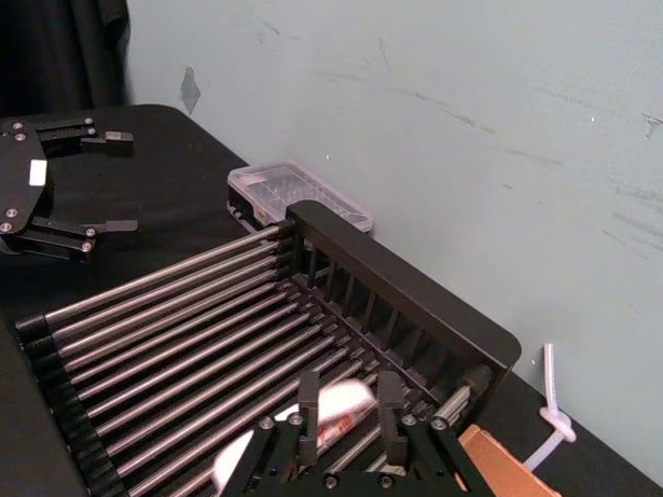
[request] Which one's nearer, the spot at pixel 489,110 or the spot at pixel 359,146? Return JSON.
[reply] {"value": "spot at pixel 489,110"}
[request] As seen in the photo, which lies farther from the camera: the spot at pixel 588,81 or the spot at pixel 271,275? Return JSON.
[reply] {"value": "spot at pixel 271,275"}
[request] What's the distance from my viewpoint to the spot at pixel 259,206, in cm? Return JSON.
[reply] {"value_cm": 44.0}
